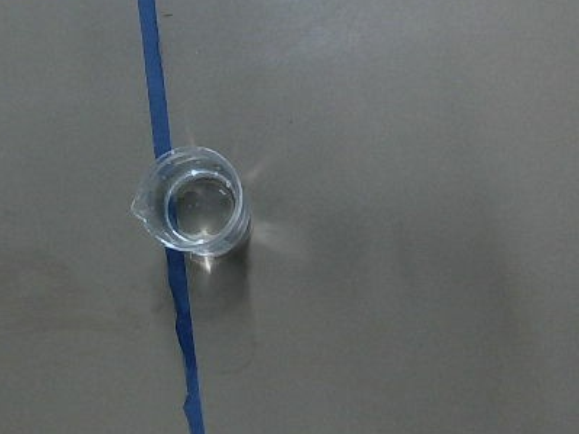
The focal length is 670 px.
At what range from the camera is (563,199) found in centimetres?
36.4

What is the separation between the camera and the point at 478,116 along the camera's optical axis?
1.215ft

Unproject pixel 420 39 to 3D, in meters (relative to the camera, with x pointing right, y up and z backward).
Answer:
(0.073, 0.099, -0.376)

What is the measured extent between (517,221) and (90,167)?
0.771 feet

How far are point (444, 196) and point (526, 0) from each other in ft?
0.395

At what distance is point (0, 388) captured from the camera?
365 millimetres

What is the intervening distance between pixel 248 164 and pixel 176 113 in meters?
0.052

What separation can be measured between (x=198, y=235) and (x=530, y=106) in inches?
7.61

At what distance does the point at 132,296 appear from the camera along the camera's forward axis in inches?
14.45

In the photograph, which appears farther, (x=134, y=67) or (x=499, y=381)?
(x=134, y=67)

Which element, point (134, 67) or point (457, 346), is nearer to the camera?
point (457, 346)

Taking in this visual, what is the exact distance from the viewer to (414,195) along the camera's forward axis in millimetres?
367

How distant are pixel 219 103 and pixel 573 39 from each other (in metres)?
0.198

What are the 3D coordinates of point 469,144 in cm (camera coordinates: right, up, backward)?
(9.7, 4.0, -36.9)

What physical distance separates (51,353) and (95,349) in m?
0.025

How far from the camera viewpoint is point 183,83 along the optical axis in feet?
1.244

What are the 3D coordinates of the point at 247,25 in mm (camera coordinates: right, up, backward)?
(-24, 111, -381)

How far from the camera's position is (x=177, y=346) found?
1.191 feet

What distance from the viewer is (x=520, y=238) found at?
36.2 cm

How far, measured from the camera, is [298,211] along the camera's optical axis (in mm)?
368
